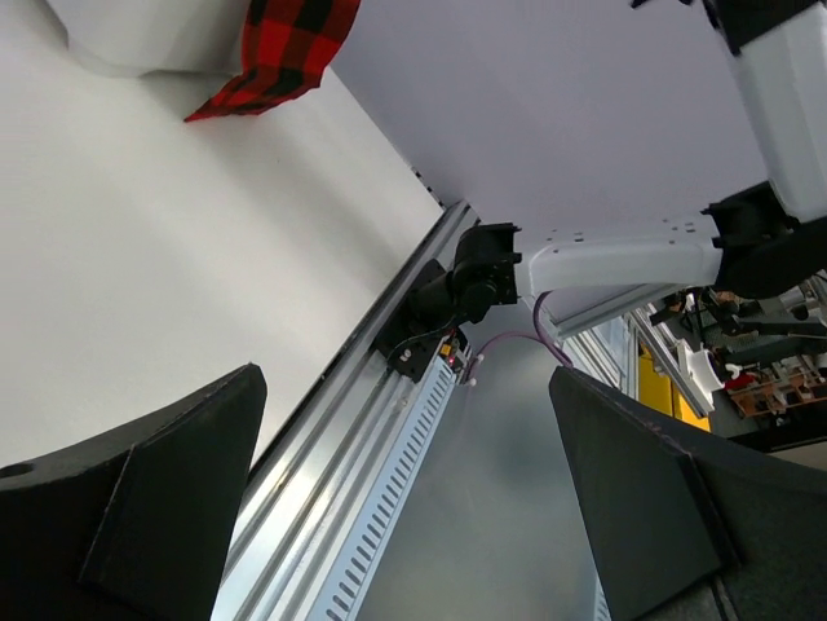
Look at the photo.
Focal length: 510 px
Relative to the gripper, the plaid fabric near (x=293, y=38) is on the left.
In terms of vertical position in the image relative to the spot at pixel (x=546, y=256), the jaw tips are further down.
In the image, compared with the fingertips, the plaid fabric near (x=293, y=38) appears higher.
